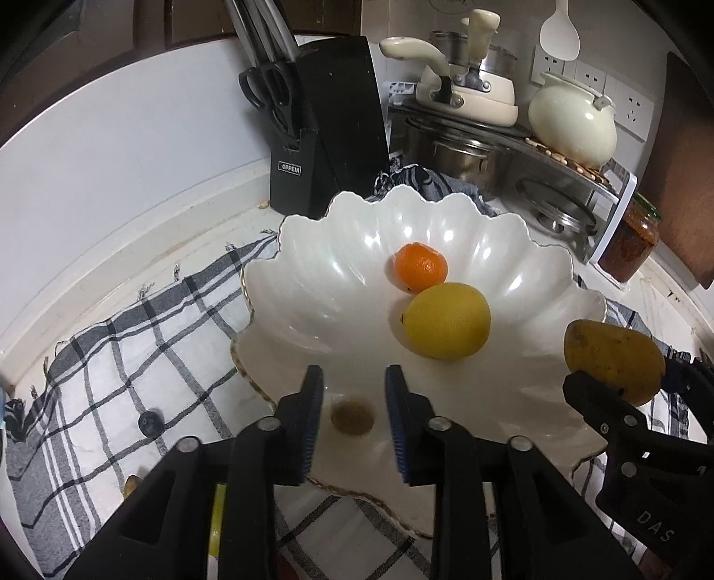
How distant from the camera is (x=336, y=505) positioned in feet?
0.446

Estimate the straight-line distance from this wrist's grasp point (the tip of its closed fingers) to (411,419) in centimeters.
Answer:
5.8

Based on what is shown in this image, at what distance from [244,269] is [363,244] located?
0.122 meters

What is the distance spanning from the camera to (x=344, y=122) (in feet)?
0.842

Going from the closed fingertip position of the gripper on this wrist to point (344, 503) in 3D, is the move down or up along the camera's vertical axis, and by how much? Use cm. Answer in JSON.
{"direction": "down", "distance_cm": 8.9}

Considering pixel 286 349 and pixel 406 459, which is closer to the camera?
pixel 406 459

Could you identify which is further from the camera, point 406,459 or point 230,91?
point 230,91

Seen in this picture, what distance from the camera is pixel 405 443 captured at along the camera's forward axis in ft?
0.219

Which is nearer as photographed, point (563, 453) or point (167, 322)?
point (563, 453)

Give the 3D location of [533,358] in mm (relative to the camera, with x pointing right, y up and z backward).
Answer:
(155, -47, -197)

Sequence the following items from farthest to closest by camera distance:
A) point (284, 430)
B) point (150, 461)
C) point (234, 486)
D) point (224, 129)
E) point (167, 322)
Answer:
point (224, 129) → point (167, 322) → point (150, 461) → point (284, 430) → point (234, 486)

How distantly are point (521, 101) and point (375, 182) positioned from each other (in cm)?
35.9

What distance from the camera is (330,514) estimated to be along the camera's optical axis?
131 millimetres

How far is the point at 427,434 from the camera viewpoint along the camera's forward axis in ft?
0.223

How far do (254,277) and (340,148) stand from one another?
0.198 meters

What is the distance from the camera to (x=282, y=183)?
12.29 inches

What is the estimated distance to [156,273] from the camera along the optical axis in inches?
10.43

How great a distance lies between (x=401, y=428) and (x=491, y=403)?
14.1 cm

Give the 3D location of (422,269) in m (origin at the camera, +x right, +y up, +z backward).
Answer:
(0.057, 0.028, -0.220)

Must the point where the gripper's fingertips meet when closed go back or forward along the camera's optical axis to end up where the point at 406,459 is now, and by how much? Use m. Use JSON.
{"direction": "back", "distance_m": 0.068}

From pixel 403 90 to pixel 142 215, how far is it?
435 mm

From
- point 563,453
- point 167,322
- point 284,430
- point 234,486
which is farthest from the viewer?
point 167,322

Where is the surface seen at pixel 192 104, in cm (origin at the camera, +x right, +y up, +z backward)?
(-18.7, 22.9, -21.3)

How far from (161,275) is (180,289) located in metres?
0.052

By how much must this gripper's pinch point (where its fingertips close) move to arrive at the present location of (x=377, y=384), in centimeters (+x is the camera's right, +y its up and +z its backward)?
(1.7, -2.2, -5.4)

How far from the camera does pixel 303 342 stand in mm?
186

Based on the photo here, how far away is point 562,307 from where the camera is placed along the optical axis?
20.0cm
